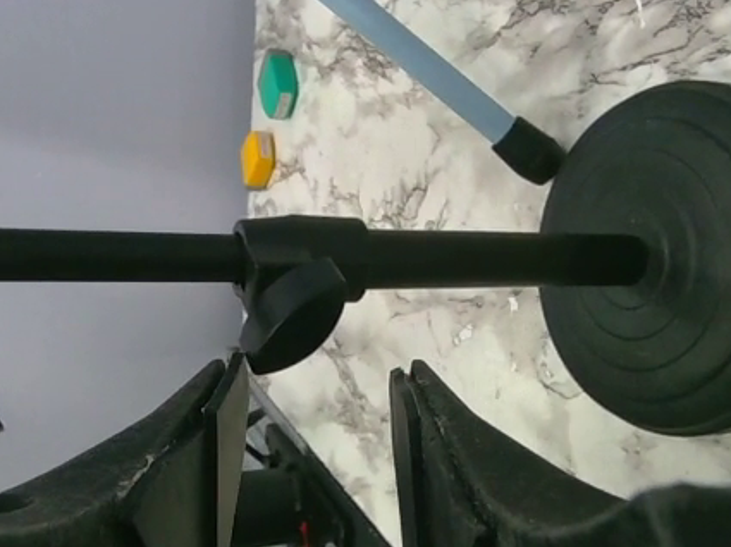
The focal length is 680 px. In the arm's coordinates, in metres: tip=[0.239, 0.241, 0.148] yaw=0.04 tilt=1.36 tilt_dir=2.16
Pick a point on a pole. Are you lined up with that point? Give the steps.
Pole: pixel (448, 258)
Spot straight below the gripper: (718, 367)
Gap right in the picture ≈ -0.014 m
Gap up in the picture ≈ 0.030 m
Picture right, in the arm's axes = (cos(yaw), sin(yaw)) = (cos(0.04), sin(0.04)) = (0.999, 0.040)
Picture up, in the arm's axes = (-sin(yaw), cos(yaw)) = (-0.040, 0.999)
Move = gap right × picture right + gap up × picture up = -0.014 × (0.999, 0.040) + 0.030 × (-0.040, 0.999) = (-0.015, 0.029) m
New position = tip + move = (0.239, 0.241) + (-0.015, 0.029) = (0.224, 0.270) m
Distance to move = √((-0.015)² + 0.029²) = 0.033 m
Lined up (within 0.02 m)? 0.033 ≥ 0.02, so no
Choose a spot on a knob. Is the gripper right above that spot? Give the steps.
Knob: pixel (293, 303)
Spot straight below the gripper: (718, 367)
Gap right in the picture ≈ 0.004 m
Gap up in the picture ≈ 0.015 m
Picture right, in the arm's axes = (cos(yaw), sin(yaw)) = (cos(0.04), sin(0.04)) = (0.999, 0.040)
Picture up, in the arm's axes = (-sin(yaw), cos(yaw)) = (-0.040, 0.999)
Move = gap right × picture right + gap up × picture up = 0.004 × (0.999, 0.040) + 0.015 × (-0.040, 0.999) = (0.003, 0.015) m
New position = tip + move = (0.239, 0.241) + (0.003, 0.015) = (0.242, 0.256) m
Distance to move = √(0.003² + 0.015²) = 0.015 m
Lined up (within 0.02 m)? 0.015 < 0.02, so yes
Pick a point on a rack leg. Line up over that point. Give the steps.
Rack leg: pixel (379, 33)
Spot straight below the gripper: (718, 367)
Gap right in the picture ≈ -0.083 m
Gap up in the picture ≈ 0.129 m
Picture right, in the arm's axes = (cos(yaw), sin(yaw)) = (cos(0.04), sin(0.04)) = (0.999, 0.040)
Picture up, in the arm's axes = (-sin(yaw), cos(yaw)) = (-0.040, 0.999)
Move = gap right × picture right + gap up × picture up = -0.083 × (0.999, 0.040) + 0.129 × (-0.040, 0.999) = (-0.088, 0.126) m
New position = tip + move = (0.239, 0.241) + (-0.088, 0.126) = (0.151, 0.367) m
Distance to move = √((-0.088)² + 0.126²) = 0.154 m
Already lined up (within 0.02 m)? 0.154 ≥ 0.02, so no
